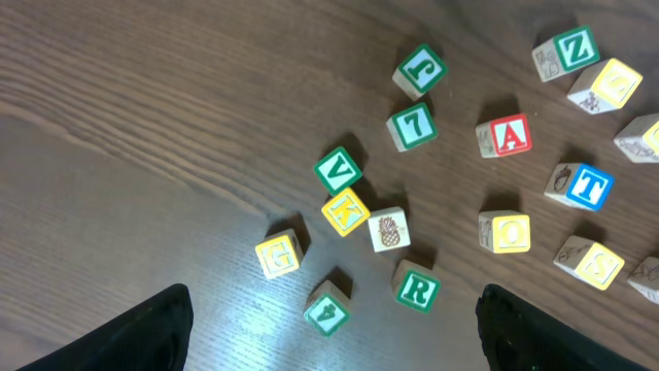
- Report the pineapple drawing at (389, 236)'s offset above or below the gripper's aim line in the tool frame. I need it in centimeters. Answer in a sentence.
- The TCP, moving up or down in the end effector's frame to center on the pineapple drawing at (389, 236), needs to go 8.5 centimeters down.
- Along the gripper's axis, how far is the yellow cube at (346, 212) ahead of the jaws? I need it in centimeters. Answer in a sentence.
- The yellow cube at (346, 212) lies ahead of the gripper tips, along the gripper axis, by 16.6 centimeters.
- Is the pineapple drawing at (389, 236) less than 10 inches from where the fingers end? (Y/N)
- Y
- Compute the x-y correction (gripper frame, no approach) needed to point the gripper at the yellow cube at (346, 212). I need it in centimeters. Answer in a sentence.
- The in-plane displacement from the gripper axis to the yellow cube at (346, 212) amounts to 1.3 centimeters right and 6.8 centimeters down.
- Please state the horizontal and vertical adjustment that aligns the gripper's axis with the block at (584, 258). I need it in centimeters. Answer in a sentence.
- The alignment correction needed for the block at (584, 258) in the tool frame is 20.6 centimeters right and 9.9 centimeters down.
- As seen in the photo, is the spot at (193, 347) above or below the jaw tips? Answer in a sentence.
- In the photo, the spot at (193, 347) is below the jaw tips.
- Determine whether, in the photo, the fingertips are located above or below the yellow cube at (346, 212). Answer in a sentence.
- The fingertips appear below the yellow cube at (346, 212) in the photo.
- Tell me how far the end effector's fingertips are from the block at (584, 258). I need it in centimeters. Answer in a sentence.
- The gap between the jaw tips and the block at (584, 258) is about 27.2 centimeters.
